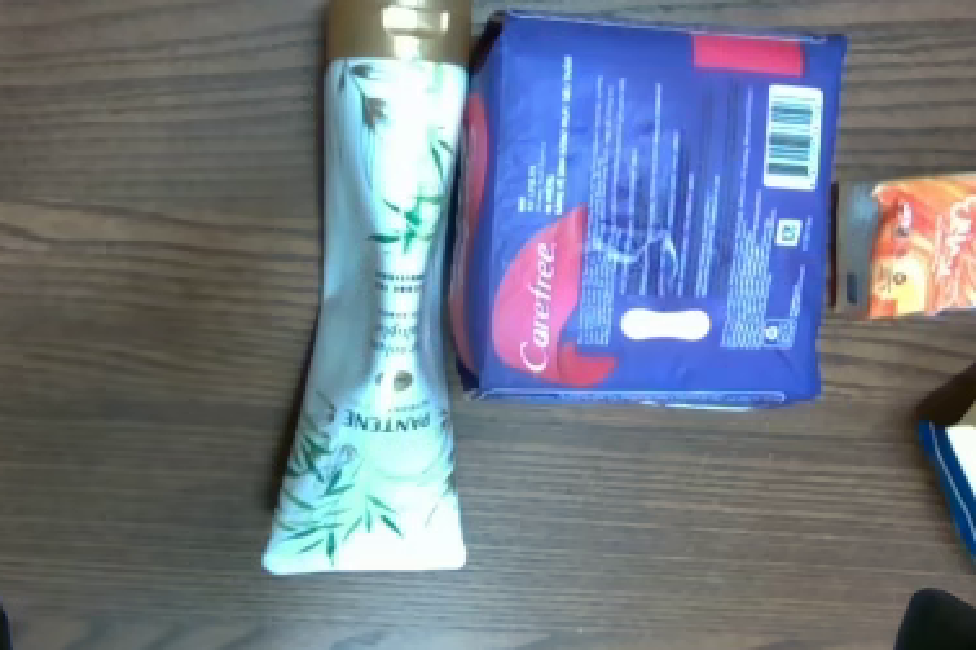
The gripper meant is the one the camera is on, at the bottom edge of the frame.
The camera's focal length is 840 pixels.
How long is a straight line from the fingertips to the snack packet @ (941, 244) in millimetres? No need to be exact. The Euclidean distance from the gripper fingertips to the snack packet @ (941, 244) is 290 mm.
How long is a straight line from the fingertips to the blue pack @ (640, 229) in millimetres? No need to be exact. The Euclidean distance from the gripper fingertips to the blue pack @ (640, 229) is 197 mm.
